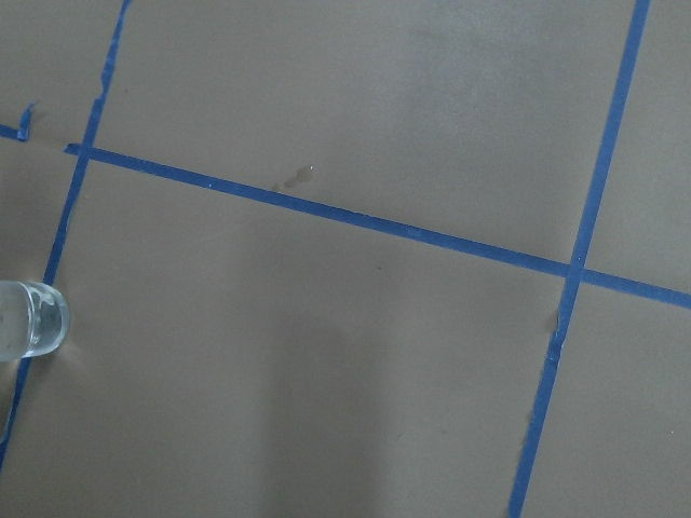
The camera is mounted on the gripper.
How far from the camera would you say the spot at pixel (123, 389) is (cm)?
I'd say 40.1cm.

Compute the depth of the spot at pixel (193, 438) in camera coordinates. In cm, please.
Roughly 39.2cm from the viewpoint.

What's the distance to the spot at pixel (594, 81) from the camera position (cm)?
The depth is 37.4cm.

